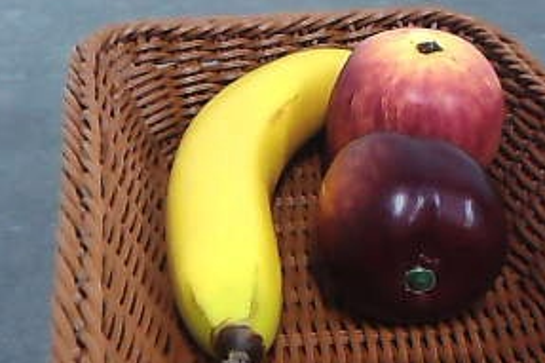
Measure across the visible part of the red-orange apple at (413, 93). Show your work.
Actual span ≈ 6.5 cm
Opposite edges: (334, 88), (503, 99)
Apparent span = √((503 − 334)² + (99 − 88)²) = 169 px
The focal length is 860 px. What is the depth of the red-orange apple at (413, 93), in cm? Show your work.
Distance = focal length × actual span ÷ apparent span = 860 × 6.5 ÷ 169 = 33.1 cm
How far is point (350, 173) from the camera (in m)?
0.291
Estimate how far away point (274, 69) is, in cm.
37.3
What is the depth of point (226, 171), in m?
0.314
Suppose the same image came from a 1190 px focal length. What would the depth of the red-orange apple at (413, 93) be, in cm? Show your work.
Distance = focal length × actual span ÷ apparent span = 1190 × 6.5 ÷ 169 = 45.8 cm
